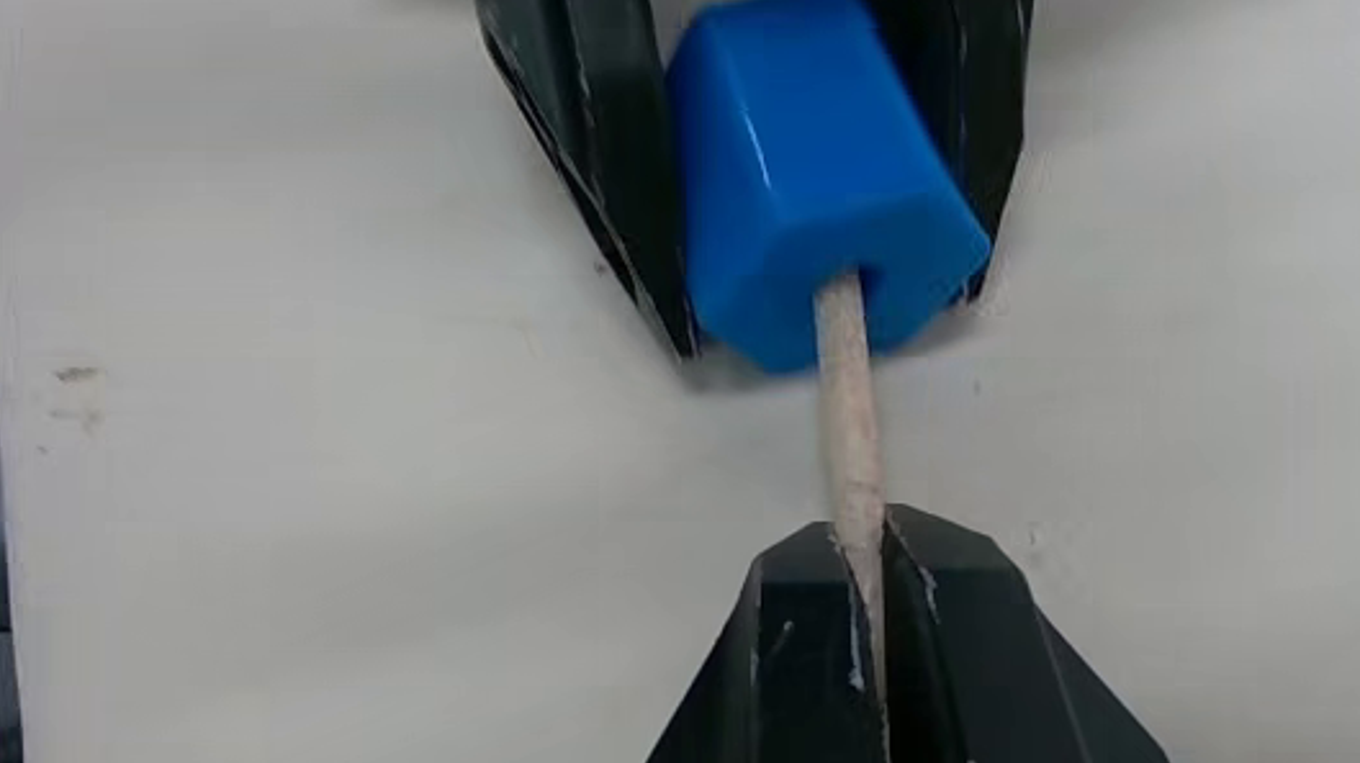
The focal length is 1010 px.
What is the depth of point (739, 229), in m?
0.102
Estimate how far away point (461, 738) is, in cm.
10.0
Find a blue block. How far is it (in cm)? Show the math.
Position in the image: (818, 178)
Edge pixels: (684, 204), (932, 147)
Size in the image = sqrt((932 - 684)**2 + (204 - 147)**2) = 254 px
True size ~ 2.7 cm
Distance from the camera = focal length * true size / size in the image = 1010 * 2.7 / 254 = 10.7 cm
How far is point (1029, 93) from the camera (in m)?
0.134
